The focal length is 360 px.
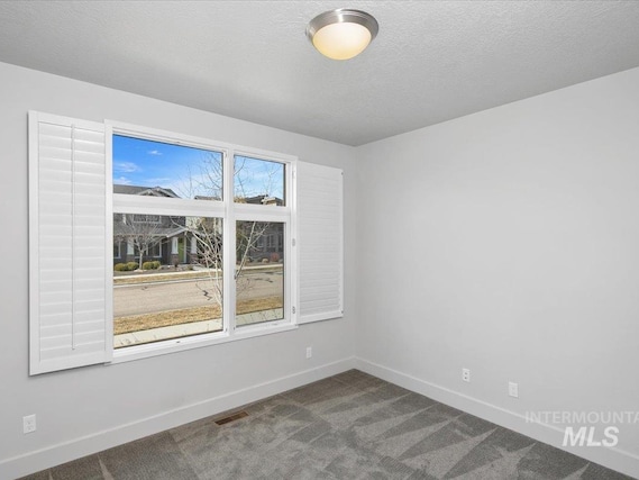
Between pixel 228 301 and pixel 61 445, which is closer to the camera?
pixel 61 445

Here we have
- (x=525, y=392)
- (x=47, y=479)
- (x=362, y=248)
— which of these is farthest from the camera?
(x=362, y=248)

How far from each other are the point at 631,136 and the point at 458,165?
1219 millimetres

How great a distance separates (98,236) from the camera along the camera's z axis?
2534mm

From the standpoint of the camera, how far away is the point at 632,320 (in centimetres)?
245

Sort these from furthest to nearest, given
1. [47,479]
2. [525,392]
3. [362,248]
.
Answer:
[362,248] → [525,392] → [47,479]

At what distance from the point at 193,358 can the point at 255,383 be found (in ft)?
2.38

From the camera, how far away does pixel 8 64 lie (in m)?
2.22

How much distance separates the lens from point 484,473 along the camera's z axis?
2426mm

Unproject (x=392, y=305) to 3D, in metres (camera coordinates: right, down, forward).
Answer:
(0.80, 0.72, 3.97)

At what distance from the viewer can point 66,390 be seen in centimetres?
241

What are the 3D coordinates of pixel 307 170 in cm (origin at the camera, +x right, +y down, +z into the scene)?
(-14, -76, 389)

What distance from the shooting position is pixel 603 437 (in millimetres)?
2538

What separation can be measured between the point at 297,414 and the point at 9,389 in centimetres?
213

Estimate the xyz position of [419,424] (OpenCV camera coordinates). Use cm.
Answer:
(84, 156, 304)

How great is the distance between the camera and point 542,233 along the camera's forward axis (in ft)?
9.36

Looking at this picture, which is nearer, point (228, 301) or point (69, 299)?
point (69, 299)

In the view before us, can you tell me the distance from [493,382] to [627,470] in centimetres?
92

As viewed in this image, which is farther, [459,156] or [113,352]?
[459,156]

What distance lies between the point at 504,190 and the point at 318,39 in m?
2.09

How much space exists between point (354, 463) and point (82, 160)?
288 cm

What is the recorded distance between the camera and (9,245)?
2.22m

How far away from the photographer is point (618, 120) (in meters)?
2.51
